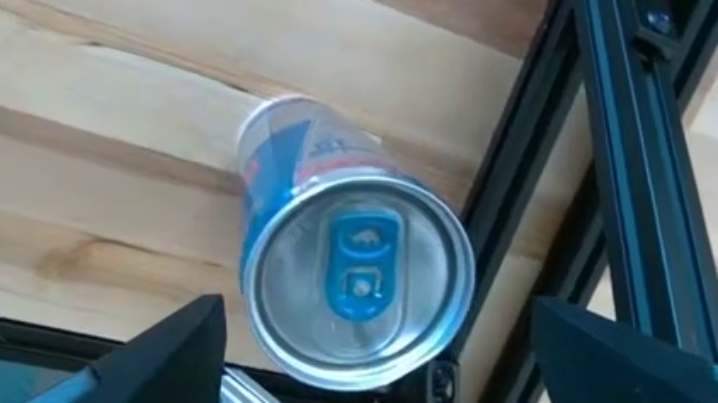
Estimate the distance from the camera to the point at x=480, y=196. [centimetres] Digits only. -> 26.7
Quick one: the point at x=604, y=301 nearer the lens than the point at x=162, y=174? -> No
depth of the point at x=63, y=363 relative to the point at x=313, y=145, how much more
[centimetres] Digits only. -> 11.1
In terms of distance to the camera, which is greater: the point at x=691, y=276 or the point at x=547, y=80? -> point at x=547, y=80
